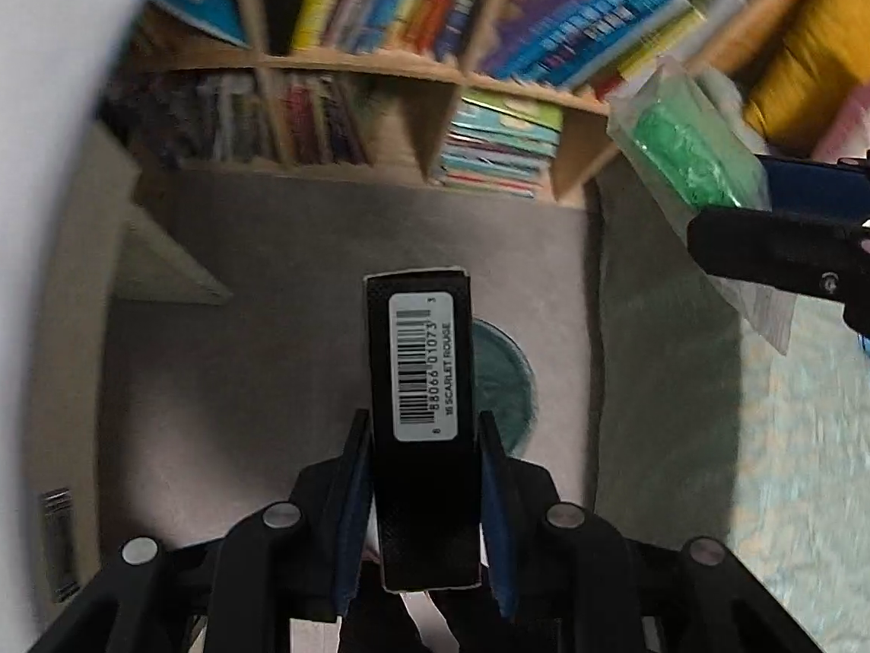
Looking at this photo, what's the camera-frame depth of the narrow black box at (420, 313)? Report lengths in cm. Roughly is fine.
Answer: 10 centimetres
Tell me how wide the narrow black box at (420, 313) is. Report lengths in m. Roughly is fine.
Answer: 0.02 metres
